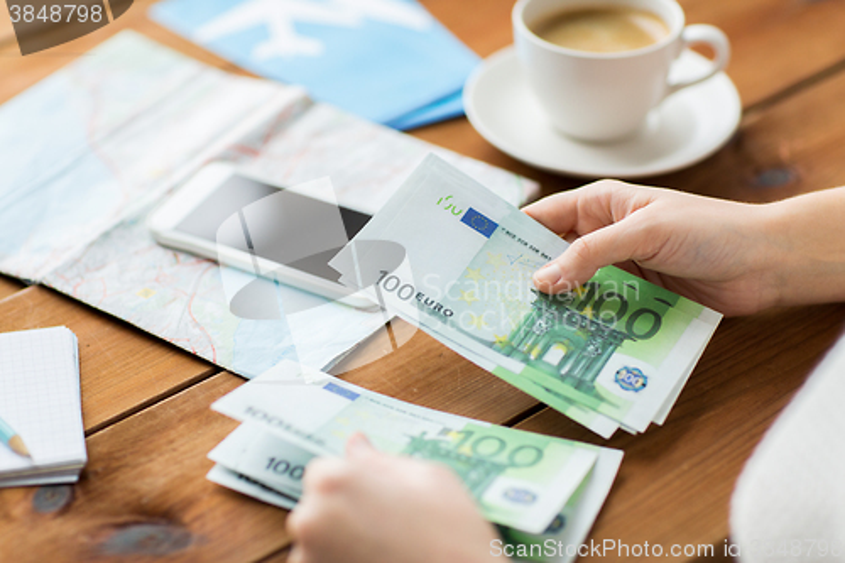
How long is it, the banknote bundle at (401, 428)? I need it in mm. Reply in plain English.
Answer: In the real world, the longest dimension of the banknote bundle at (401, 428) is about 154 millimeters.
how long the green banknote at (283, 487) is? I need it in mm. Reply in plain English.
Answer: The real-world length of the green banknote at (283, 487) comes to approximately 147 millimeters.
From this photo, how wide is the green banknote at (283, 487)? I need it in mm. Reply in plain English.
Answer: A grasp on the green banknote at (283, 487) requires a jaw opening of about 77 millimeters.
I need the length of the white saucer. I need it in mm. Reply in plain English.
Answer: The actual length of the white saucer is close to 145 millimeters.
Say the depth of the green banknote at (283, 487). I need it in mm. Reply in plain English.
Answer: The camera depth at the green banknote at (283, 487) is 417 millimeters.
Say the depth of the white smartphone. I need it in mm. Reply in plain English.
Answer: The z-distance from the camera to the white smartphone is 524 millimeters.
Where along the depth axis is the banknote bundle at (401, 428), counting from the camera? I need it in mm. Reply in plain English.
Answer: The banknote bundle at (401, 428) is at a depth of 432 millimeters.
